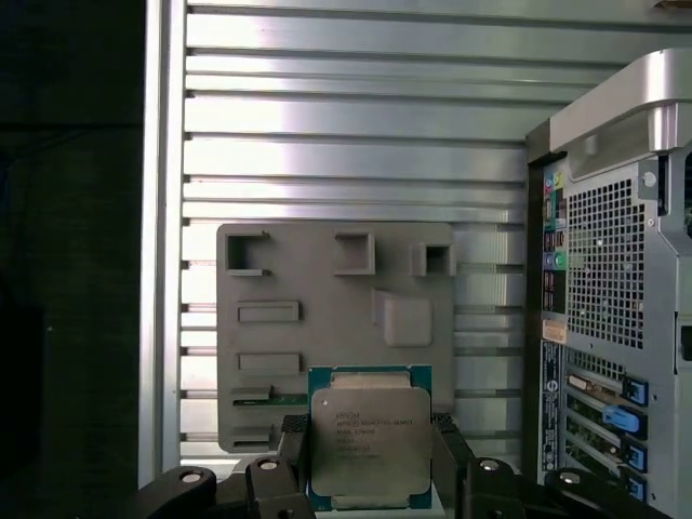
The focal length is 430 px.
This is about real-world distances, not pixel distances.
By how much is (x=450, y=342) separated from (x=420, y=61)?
0.879 feet

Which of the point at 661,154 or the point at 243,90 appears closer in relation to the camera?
the point at 661,154

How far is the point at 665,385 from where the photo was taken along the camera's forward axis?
247mm

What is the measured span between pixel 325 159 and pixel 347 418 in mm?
296

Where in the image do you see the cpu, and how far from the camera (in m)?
[370,438], 0.150 m

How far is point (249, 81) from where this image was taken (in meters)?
0.401

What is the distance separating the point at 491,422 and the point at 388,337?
0.215 metres

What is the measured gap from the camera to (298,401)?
0.389 metres

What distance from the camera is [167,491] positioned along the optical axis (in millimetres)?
96

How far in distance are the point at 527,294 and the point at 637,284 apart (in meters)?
0.124

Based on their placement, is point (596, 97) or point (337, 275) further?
point (337, 275)

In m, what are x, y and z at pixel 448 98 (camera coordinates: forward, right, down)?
(0.408, 0.099, -0.158)

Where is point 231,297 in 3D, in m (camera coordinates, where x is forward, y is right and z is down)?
(0.391, -0.102, 0.031)

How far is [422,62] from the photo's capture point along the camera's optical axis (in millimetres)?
407

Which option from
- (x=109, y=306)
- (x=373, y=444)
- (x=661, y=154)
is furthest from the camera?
(x=109, y=306)

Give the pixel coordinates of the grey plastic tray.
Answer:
(325, 293)

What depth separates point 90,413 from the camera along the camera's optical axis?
3.911ft

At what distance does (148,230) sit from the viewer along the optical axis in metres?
0.394

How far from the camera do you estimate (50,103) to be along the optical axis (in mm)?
1194
